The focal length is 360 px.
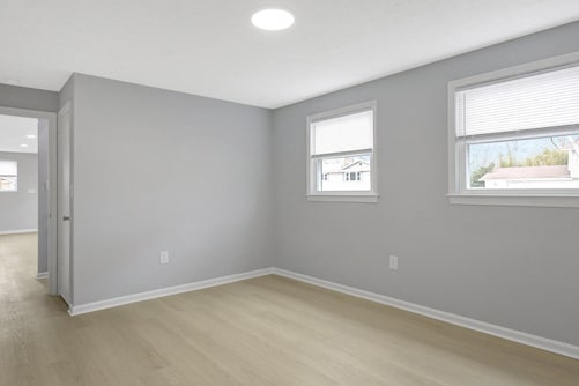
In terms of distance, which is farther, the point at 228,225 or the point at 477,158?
the point at 228,225

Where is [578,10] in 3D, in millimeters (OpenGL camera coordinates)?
(1936, 1224, -2474)

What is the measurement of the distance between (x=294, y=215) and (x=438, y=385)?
2.97 metres

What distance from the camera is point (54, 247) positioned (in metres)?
4.22

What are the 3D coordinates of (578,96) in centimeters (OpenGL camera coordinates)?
(207, 70, -266)

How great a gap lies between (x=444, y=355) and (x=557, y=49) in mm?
2401

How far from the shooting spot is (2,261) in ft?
20.1

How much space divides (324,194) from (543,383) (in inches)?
110

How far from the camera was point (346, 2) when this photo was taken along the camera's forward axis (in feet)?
7.56

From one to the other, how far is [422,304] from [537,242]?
119 centimetres

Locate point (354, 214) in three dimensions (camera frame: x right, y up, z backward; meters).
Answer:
(0.74, -0.25, -4.19)

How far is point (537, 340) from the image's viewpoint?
2817mm

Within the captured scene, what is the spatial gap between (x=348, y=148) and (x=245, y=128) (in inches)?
59.9

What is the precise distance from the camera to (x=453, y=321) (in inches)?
130

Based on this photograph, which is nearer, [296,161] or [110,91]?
[110,91]

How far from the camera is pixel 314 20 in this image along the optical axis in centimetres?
254

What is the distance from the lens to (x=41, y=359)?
257cm

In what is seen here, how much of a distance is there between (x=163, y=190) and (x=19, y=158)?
9.09 meters

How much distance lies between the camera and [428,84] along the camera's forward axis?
11.5 feet

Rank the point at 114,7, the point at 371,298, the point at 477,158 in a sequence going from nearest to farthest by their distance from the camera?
1. the point at 114,7
2. the point at 477,158
3. the point at 371,298

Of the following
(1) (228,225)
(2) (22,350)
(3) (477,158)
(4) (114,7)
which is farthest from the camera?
(1) (228,225)

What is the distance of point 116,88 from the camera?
3782 mm

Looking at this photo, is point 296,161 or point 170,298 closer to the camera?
point 170,298
